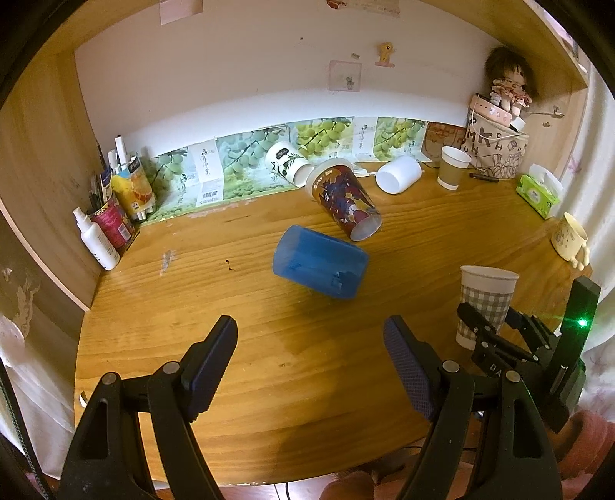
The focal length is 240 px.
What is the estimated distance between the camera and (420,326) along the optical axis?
0.26 m

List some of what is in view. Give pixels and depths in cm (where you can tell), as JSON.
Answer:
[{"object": "white cup", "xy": [398, 174], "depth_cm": 39.4}, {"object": "blue plastic cup", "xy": [321, 264], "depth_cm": 25.8}, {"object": "doll", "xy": [511, 85]}, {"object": "brown-sleeved paper cup", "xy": [454, 166], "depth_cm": 40.4}, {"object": "cream mug", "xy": [571, 239]}, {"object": "cartoon-printed cup", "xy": [344, 200], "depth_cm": 32.0}]

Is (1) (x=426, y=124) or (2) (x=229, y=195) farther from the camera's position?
(1) (x=426, y=124)

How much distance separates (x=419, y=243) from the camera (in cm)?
34.4

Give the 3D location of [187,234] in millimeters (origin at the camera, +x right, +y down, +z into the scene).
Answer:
(-210, -40, 374)

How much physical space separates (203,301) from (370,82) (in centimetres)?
53.0

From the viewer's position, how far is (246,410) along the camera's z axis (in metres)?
0.20

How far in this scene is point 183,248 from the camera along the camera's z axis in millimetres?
354

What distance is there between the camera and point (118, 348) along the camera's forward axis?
9.23 inches

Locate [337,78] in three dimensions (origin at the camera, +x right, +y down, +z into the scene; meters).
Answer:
(0.060, -0.368, 0.383)

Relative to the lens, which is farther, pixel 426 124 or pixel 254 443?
pixel 426 124

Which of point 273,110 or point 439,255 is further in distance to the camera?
point 273,110

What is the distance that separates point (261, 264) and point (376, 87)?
451 mm

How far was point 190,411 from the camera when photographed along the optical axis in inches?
2.38

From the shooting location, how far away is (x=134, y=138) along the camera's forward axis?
0.35m

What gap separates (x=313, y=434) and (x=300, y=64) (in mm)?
573

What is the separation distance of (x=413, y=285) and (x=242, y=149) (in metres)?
0.42

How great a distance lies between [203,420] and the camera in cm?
19.0
